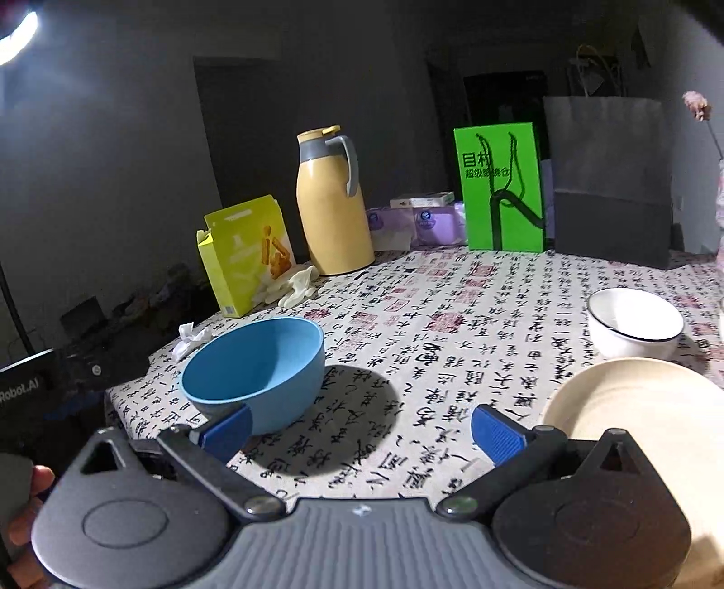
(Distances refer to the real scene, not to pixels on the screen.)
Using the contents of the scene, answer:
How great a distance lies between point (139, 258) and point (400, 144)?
2.388 meters

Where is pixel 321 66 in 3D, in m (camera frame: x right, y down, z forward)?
(-0.394, -2.514, 2.510)

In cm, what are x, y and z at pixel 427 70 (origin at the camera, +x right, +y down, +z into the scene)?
(70.0, -277.0, 279.6)

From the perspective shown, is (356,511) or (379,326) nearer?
(356,511)

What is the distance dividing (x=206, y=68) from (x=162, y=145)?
1011 millimetres

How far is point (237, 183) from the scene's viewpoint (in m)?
2.909

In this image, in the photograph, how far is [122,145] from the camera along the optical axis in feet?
5.884

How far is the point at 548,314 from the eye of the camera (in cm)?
41.0

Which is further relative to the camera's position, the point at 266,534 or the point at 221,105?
the point at 221,105

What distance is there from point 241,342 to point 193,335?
0.700 feet

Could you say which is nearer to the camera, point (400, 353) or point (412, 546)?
point (412, 546)

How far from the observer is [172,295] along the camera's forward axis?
1895 mm

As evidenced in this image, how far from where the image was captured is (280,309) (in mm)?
606

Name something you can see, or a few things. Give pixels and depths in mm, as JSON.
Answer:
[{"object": "cream plate", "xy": [634, 408], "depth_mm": 206}, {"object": "white bowl", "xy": [634, 324], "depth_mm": 298}]

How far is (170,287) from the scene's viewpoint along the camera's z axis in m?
1.945

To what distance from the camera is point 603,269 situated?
1.649 ft

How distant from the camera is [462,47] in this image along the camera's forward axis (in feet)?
10.284

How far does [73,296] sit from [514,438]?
103.42 inches
